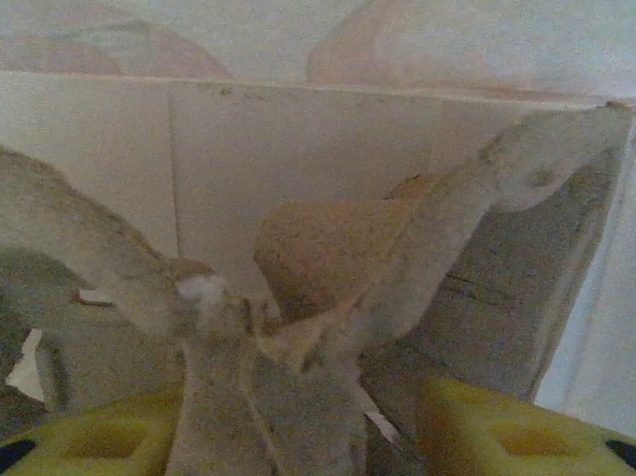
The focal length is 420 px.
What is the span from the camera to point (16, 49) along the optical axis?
10.7 cm

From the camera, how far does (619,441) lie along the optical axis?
6.4 cm

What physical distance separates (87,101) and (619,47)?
0.149 meters

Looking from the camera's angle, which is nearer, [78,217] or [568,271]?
[78,217]

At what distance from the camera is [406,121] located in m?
0.117

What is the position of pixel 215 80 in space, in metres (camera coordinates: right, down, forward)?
(-0.027, -0.042, 0.112)

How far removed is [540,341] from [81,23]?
13.7cm

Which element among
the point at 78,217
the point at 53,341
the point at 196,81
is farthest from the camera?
the point at 196,81

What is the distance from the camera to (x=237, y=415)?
0.061 m

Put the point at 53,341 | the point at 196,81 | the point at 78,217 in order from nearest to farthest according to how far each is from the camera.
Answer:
the point at 78,217
the point at 53,341
the point at 196,81

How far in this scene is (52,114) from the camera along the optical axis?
0.110 m

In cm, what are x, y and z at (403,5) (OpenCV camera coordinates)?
(2.3, -6.2, 11.2)

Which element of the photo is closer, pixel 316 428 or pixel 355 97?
pixel 316 428

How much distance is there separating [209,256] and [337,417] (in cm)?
7.1

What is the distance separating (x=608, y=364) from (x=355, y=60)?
143 millimetres

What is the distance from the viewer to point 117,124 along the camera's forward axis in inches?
4.41

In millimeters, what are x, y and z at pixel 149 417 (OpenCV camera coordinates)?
(-29, 31, 71)

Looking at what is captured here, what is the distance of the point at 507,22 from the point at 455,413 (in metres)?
0.104

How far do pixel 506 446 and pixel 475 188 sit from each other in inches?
1.82

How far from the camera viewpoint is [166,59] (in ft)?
0.365

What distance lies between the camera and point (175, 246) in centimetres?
12.3

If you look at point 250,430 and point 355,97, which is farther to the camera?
point 355,97

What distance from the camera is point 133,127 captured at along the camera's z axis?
0.112 metres
